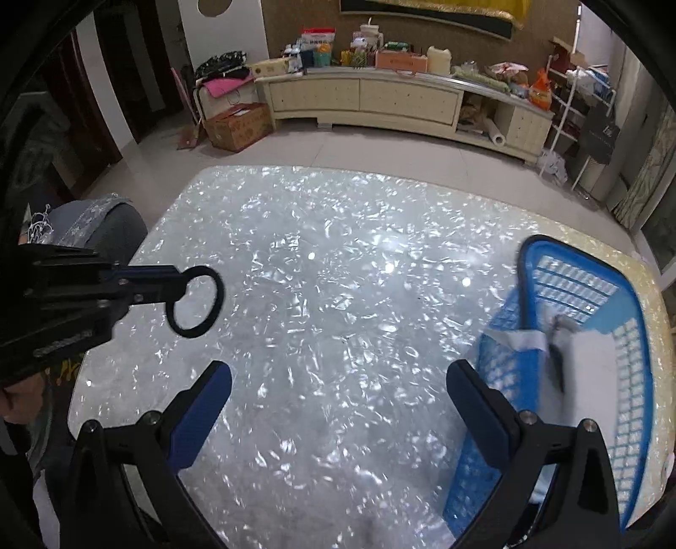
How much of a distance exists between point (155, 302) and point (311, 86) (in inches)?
59.99

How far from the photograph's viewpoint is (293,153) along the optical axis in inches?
48.90

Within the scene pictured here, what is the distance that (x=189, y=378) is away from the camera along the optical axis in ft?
0.798

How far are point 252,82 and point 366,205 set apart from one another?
5.593 feet

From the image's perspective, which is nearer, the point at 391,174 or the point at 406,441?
the point at 406,441

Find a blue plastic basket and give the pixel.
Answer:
[592, 320]

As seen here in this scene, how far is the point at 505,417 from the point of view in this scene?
2.47 inches

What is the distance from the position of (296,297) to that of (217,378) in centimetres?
20.2

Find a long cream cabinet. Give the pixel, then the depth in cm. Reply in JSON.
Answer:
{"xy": [402, 101], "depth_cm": 112.6}

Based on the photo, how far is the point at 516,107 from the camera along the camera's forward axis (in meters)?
0.919

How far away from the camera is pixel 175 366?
25.0 cm

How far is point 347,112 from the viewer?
125.3cm

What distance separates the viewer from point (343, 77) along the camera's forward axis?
1.059 metres

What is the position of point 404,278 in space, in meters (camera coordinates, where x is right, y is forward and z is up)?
(0.076, 0.301, 0.011)

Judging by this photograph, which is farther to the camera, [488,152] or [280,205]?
[488,152]

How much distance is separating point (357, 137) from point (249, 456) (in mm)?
1510

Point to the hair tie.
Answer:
(195, 302)

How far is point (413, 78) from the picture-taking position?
98.5 cm

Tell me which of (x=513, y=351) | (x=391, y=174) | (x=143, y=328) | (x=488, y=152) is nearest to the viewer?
(x=513, y=351)

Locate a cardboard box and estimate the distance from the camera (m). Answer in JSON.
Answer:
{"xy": [241, 127], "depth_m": 1.208}

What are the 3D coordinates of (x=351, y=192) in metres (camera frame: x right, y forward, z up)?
(0.018, 0.385, 0.147)
